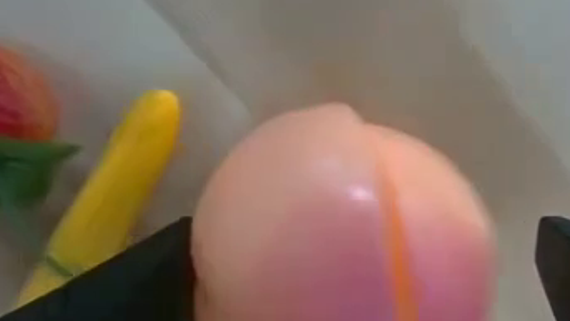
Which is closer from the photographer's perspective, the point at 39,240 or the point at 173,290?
the point at 173,290

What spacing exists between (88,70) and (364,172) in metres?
0.06

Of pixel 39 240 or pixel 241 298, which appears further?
pixel 39 240

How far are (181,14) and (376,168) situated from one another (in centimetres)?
4.9

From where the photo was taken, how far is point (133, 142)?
0.348 ft

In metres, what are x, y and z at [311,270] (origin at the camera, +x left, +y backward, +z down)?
(-0.005, -0.091, 0.018)

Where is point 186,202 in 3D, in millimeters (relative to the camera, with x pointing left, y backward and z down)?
(20, -118, 9)

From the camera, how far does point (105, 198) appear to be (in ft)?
0.35

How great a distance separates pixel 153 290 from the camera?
8.2cm

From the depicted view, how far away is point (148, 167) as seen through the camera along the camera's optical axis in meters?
0.11

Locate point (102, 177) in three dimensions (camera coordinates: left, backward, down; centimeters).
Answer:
(3.5, -10.8, 0.3)

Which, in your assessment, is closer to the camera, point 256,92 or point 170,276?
point 170,276

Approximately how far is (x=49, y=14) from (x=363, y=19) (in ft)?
0.20

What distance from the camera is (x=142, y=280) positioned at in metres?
0.08

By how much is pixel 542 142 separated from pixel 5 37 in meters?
0.11

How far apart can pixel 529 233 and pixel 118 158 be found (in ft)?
0.30

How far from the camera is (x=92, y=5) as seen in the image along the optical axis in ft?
0.35

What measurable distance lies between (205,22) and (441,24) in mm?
48

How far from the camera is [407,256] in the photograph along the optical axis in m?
0.09

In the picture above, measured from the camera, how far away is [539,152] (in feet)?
0.38

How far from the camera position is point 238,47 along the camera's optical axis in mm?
110
